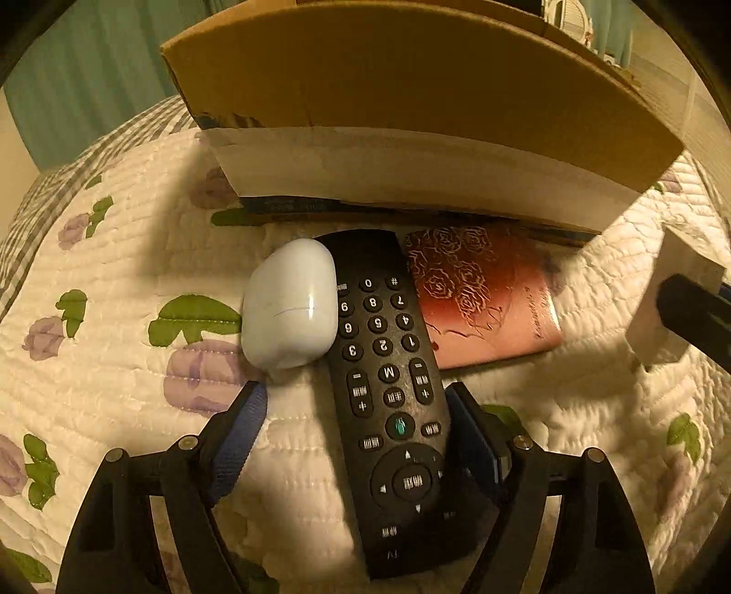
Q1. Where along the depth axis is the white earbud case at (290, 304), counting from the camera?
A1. 3.4 inches

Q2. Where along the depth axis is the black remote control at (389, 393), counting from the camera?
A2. 3.5 inches

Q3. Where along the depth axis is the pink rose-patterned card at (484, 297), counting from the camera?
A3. 4.2 inches

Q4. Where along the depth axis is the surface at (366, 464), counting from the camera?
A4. 3.2 inches

